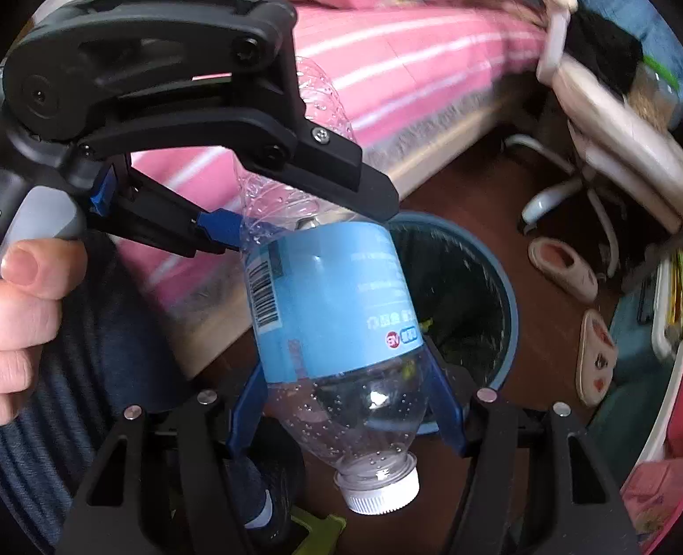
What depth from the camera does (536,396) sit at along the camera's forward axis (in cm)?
48.4

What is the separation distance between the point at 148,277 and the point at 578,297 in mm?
929

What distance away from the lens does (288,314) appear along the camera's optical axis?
0.090 meters

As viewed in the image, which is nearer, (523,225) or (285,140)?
(285,140)

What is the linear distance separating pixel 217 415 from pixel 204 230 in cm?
10.1

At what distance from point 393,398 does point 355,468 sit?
1.33 inches

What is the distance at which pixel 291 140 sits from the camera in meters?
0.069

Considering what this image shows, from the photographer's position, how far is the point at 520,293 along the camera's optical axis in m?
0.596

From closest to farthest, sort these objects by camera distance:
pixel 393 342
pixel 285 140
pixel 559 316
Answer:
1. pixel 285 140
2. pixel 393 342
3. pixel 559 316

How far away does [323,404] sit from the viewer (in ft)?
0.280

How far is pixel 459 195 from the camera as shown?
2.411ft

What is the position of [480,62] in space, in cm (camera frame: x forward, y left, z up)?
(38.1, -29.0, 45.4)

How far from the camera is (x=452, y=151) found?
0.549 metres

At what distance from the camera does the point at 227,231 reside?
13.8cm

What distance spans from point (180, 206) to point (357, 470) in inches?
5.97

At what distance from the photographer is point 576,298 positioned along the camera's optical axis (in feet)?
1.847

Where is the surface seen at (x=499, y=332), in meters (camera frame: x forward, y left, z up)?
(0.300, -0.201, -0.071)

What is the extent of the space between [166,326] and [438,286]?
412mm

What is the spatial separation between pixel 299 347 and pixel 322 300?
0.69 inches

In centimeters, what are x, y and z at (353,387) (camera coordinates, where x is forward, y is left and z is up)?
(8.4, -0.4, -3.6)

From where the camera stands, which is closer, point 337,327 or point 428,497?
point 337,327

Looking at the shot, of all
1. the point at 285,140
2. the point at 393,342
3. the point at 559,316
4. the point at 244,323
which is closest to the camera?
the point at 285,140

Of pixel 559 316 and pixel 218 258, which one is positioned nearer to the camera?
pixel 218 258
